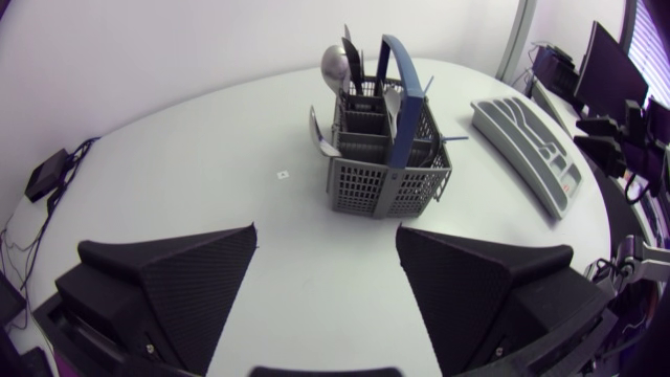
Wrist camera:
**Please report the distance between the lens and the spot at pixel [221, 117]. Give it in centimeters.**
51.5 centimetres

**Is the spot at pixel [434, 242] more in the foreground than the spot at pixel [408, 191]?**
yes

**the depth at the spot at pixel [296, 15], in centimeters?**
55.1 centimetres

